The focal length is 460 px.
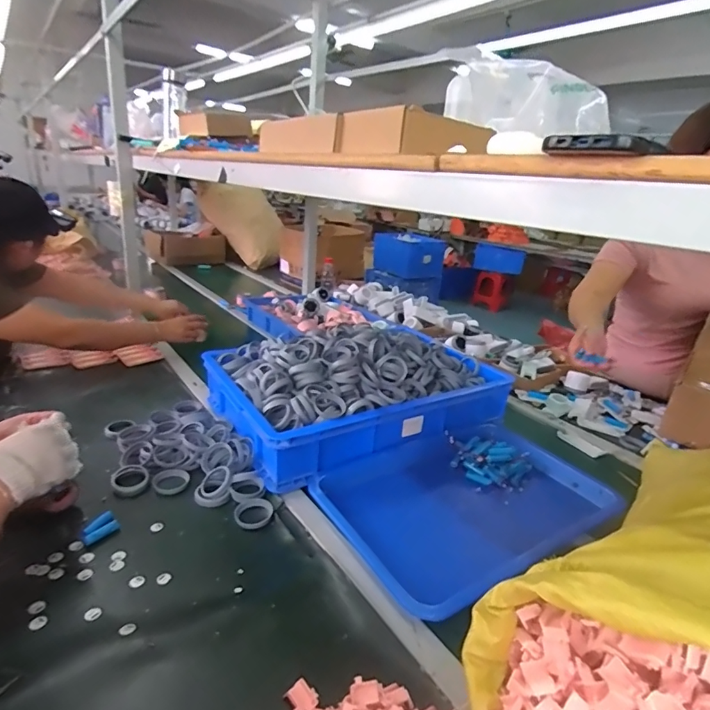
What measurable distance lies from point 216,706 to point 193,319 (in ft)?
3.277

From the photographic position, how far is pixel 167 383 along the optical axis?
1204mm

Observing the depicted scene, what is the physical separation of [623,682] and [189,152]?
1108mm

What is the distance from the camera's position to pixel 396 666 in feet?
1.760

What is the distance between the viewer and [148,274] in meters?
2.689

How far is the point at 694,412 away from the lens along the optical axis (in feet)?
3.260

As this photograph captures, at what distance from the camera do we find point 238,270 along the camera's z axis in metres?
2.537

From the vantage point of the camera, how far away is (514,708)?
37.1cm

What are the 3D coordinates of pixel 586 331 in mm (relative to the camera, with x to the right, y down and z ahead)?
(470, -48, 942)

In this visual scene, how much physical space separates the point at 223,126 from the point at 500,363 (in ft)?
3.244

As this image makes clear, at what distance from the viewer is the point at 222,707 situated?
0.482 metres

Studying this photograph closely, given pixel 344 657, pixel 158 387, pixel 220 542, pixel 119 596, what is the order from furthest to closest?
pixel 158 387 > pixel 220 542 > pixel 119 596 > pixel 344 657

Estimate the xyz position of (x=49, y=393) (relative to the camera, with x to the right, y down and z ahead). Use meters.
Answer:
(-0.755, 0.094, 1.144)

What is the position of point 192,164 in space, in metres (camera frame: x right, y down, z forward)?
(-0.359, -0.422, 1.025)

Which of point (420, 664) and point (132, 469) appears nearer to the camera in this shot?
point (420, 664)

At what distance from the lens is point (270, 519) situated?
743mm

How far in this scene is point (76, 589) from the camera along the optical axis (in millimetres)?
608

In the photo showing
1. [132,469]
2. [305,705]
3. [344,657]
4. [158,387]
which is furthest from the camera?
[158,387]

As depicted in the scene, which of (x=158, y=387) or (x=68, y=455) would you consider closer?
(x=68, y=455)

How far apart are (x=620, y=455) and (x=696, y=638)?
78.5 centimetres

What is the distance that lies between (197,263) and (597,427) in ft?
7.444

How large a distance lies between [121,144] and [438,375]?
47.69 inches

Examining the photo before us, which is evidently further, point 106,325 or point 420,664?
point 106,325
